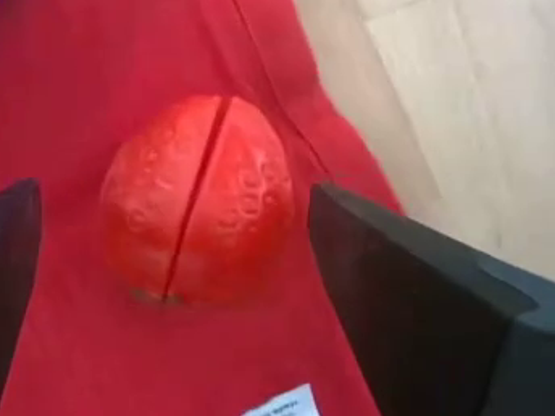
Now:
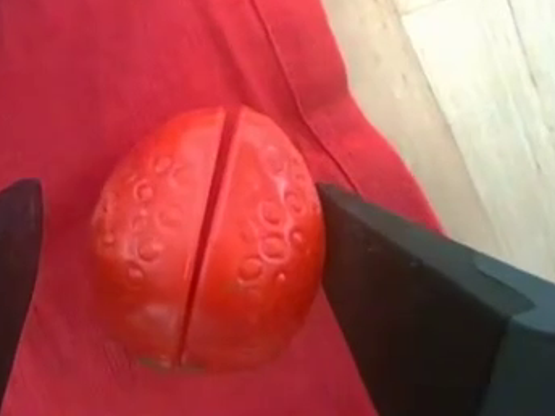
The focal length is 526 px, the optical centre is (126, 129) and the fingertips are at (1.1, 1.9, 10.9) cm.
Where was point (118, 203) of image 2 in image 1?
[128, 163]
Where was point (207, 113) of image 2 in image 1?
[202, 99]
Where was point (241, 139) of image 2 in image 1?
[229, 122]
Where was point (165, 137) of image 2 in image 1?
[168, 115]
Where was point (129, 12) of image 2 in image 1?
[134, 13]
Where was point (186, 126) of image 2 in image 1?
[184, 108]
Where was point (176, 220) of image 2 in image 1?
[173, 179]
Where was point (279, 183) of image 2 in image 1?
[255, 154]
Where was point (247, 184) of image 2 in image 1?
[229, 154]
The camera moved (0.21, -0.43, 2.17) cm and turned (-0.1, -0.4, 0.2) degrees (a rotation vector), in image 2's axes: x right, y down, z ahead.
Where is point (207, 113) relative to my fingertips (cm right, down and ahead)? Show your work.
Match in image 1: (202, 99)
Lens distortion: small
Corrected for the turn = (202, 99) rotated by (0.1, 0.4, -0.2) degrees = (206, 98)
Disparity in y = 98 - 113 = -15 px
Pixels from centre = 98 - 129 = -31 px
Depth = (focal length · move down - pixels from centre · move ahead) / disparity = (526 · (-0.43) - (-31) · 2.17) / (-15) = (-226.18 - (-67.27)) / (-15) = -158.91 / (-15) = 10.6 cm
Right of the camera = (x - centre x) · depth / focal length = (207 - 126) · 10.6 / 526 = 1.6 cm
Down from the camera = (y - centre y) · depth / focal length = (113 - 129) · 10.6 / 526 = -0.3 cm
Offset = (right, down, depth) - fingertips = (1.6, -0.3, 10.6) - (1.1, 1.9, 10.9) = (0.5, -2.2, -0.3) cm
Between the fingers? no
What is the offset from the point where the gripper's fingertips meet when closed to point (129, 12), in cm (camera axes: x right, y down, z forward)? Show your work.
Match in image 1: (134, 13)
Lens distortion: small
Corrected for the turn = (134, 13) rotated by (0.1, 0.4, -0.2) degrees = (137, 12)
Disparity in x = 137 - 129 = 8 px, too small to triangulate
Depth ≈ 12.9 cm
Right of the camera = (x - centre x) · depth / focal length = (129 - 126) · 12.9 / 526 = 0.1 cm
Down from the camera = (y - centre y) · depth / focal length = (12 - 129) · 12.9 / 526 = -2.9 cm
Offset = (right, down, depth) - fingertips = (0.1, -2.9, 12.9) - (1.1, 1.9, 10.9) = (-1.0, -4.8, 2.0) cm
Between the fingers? no
